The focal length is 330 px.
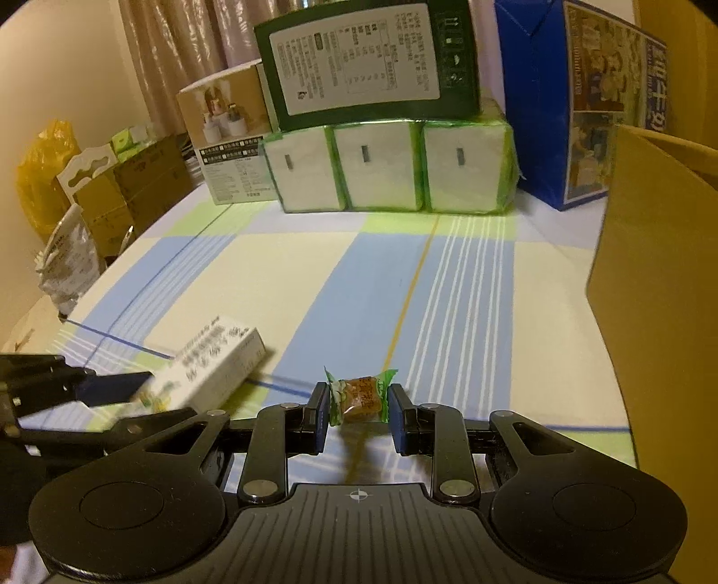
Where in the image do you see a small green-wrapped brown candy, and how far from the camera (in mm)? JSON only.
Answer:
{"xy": [359, 398], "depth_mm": 141}

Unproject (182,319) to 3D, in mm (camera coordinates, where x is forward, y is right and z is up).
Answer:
(273, -156, -8)

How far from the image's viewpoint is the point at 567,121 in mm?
230

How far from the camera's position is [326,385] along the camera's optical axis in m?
0.136

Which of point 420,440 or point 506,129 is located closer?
point 420,440

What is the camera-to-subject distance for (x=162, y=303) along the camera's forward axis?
297 mm

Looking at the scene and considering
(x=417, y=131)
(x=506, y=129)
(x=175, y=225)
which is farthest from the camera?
(x=175, y=225)

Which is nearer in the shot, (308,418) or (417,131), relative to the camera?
(308,418)

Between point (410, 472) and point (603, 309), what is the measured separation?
160 millimetres

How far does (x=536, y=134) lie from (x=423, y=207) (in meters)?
0.147

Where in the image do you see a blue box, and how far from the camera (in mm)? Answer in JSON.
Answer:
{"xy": [583, 99], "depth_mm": 217}

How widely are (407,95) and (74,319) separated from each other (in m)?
0.460

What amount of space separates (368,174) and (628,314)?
261mm

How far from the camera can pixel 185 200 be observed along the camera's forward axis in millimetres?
502

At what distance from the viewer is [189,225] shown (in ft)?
1.373

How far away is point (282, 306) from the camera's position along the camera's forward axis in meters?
0.261

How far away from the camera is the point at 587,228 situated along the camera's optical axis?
267mm

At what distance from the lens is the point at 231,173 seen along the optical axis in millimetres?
399

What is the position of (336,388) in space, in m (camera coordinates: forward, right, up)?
(0.143, -0.009, -0.034)
